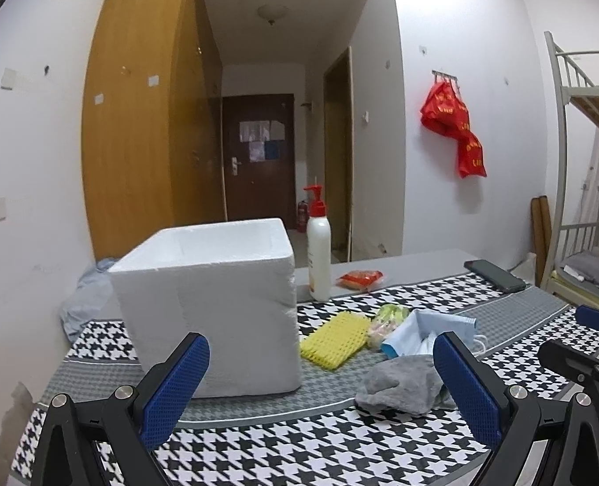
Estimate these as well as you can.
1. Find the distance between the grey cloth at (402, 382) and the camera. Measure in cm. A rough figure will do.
23cm.
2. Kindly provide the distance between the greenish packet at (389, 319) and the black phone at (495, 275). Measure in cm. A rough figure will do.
Estimated: 34cm.
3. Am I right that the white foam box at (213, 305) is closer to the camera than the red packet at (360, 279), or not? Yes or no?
yes
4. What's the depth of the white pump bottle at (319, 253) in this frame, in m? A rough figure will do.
Roughly 0.45m from the viewpoint.
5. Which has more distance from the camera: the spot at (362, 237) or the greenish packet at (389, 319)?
The more distant is the spot at (362, 237).
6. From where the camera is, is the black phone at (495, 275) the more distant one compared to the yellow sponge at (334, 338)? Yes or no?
yes
